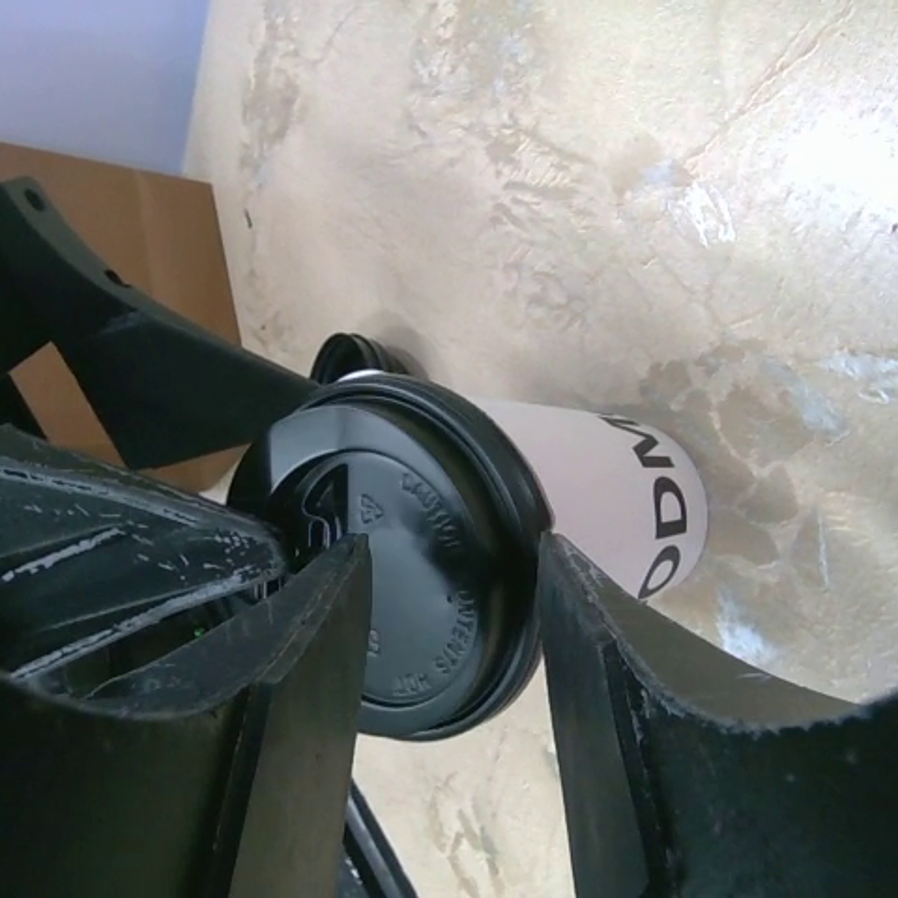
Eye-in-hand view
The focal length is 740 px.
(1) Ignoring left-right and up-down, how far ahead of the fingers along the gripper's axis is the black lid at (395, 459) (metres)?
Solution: 0.019
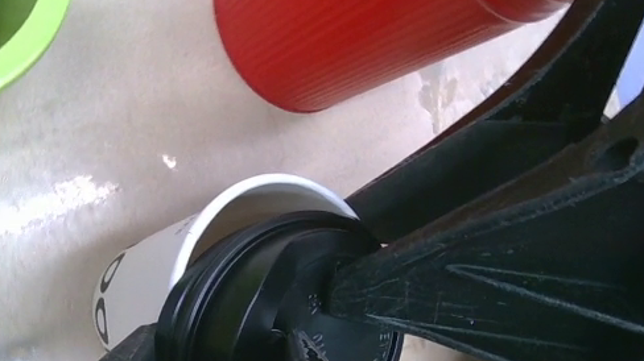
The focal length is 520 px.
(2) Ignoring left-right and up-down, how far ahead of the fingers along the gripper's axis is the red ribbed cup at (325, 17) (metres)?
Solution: 0.145
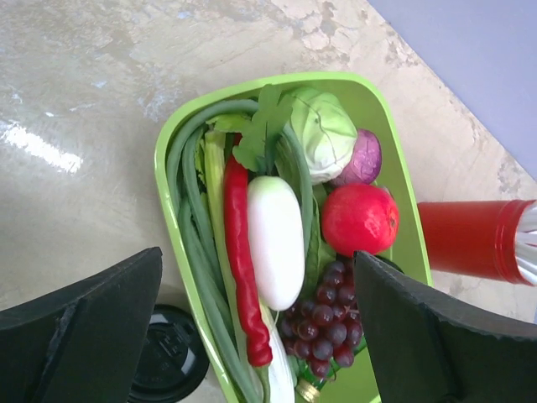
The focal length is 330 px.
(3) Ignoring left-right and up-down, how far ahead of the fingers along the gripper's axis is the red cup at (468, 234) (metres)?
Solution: 0.161
